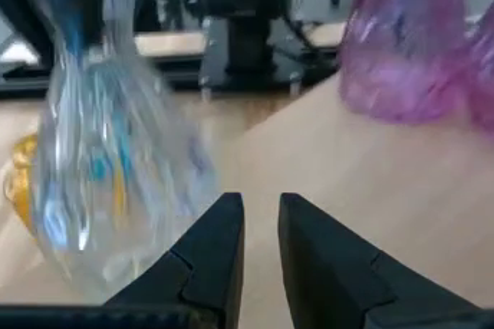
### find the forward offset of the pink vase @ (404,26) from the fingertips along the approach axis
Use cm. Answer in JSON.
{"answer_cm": 13.9}

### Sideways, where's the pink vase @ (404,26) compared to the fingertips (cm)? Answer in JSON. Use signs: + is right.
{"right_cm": 7.9}

